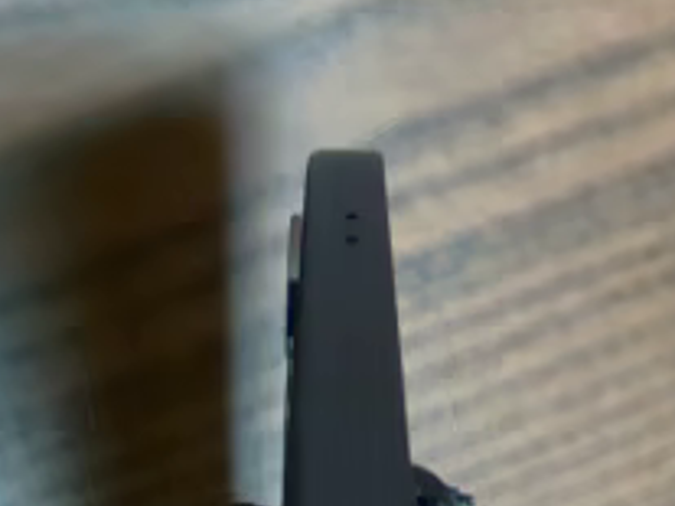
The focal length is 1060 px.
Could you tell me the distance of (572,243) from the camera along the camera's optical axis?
0.553ft

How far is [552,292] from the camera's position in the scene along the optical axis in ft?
0.563

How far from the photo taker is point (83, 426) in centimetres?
14.8

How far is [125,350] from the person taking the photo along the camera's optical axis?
0.146 m

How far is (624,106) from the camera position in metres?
0.161

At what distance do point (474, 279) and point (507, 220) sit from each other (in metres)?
0.010

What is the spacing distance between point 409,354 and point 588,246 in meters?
0.034

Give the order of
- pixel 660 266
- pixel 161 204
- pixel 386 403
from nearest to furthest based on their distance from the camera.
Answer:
pixel 386 403
pixel 161 204
pixel 660 266

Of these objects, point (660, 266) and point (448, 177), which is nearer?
point (448, 177)

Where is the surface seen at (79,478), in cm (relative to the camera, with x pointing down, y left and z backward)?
(3.2, 3.7, -15.2)

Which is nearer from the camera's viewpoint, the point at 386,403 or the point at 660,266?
the point at 386,403

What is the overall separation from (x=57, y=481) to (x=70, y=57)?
0.062 m

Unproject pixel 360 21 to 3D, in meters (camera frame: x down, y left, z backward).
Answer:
(-0.030, -0.003, -0.138)

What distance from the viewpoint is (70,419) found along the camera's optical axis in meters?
0.147

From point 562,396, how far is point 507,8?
0.229 ft

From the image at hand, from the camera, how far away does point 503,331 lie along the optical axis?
0.561 feet

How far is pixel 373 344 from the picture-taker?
0.290 feet

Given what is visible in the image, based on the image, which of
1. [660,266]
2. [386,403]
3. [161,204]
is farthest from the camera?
[660,266]

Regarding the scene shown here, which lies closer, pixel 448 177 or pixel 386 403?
pixel 386 403

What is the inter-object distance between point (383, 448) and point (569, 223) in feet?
0.313

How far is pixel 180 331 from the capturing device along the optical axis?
0.148 m

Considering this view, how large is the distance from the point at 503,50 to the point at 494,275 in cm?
3.6

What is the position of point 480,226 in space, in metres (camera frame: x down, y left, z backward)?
(-0.004, -0.021, -0.160)
